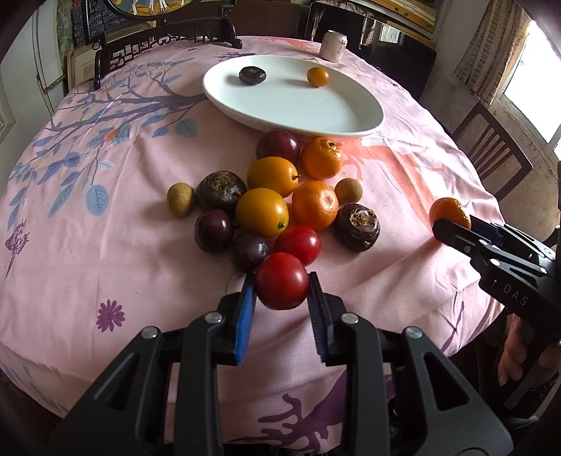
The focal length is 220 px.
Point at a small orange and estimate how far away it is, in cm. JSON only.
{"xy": [314, 200], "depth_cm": 15.3}
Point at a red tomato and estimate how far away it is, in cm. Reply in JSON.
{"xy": [281, 277], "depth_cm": 10.3}
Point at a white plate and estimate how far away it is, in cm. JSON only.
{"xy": [342, 109], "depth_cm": 27.7}
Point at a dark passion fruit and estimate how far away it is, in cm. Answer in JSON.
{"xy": [357, 225], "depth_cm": 15.8}
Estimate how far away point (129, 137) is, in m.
0.195
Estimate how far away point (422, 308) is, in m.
0.135
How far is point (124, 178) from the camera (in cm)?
16.6
